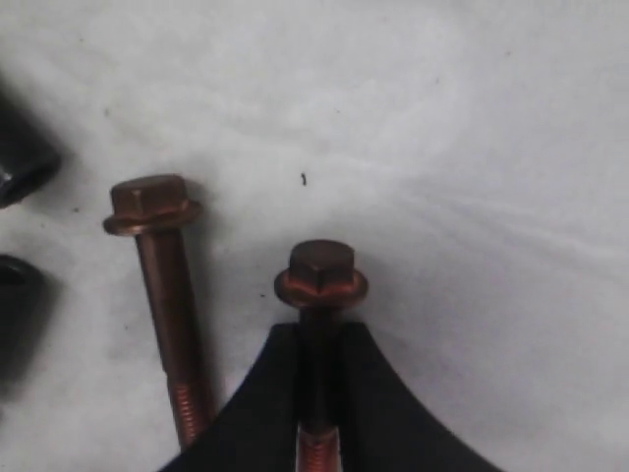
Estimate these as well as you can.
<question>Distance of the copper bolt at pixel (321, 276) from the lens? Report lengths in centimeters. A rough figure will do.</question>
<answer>10 cm.</answer>
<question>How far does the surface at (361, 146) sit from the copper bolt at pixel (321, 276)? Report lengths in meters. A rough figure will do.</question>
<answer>0.03 m.</answer>
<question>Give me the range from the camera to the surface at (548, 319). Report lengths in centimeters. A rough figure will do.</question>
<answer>12 cm.</answer>
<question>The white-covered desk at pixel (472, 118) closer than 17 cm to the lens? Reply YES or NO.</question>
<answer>YES.</answer>
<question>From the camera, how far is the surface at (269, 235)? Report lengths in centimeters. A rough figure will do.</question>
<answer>11 cm.</answer>
